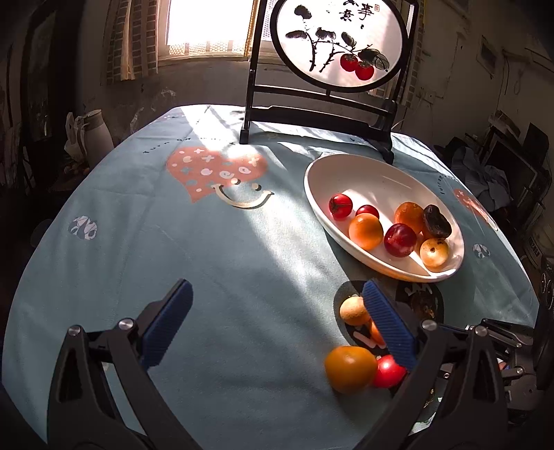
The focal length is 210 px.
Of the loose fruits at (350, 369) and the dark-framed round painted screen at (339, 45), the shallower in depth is the loose fruits.
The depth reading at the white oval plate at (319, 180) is 29.1 cm.
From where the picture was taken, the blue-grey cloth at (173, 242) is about 19.6 cm away.
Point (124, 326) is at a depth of 6.0 cm.
